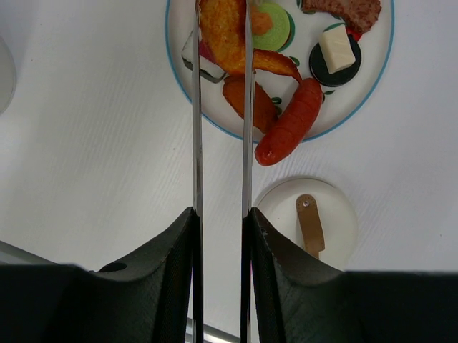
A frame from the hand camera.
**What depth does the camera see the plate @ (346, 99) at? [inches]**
Approximately 10.6 inches.

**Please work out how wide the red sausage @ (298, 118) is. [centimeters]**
About 2.6 centimeters.

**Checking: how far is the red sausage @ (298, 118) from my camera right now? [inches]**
About 9.5 inches from the camera.

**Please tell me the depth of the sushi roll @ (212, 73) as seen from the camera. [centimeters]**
Depth: 24.5 centimeters.

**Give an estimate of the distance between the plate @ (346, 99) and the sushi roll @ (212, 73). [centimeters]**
My estimate is 13.1 centimeters.

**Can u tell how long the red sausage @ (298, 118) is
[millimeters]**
Estimated 89 millimeters.

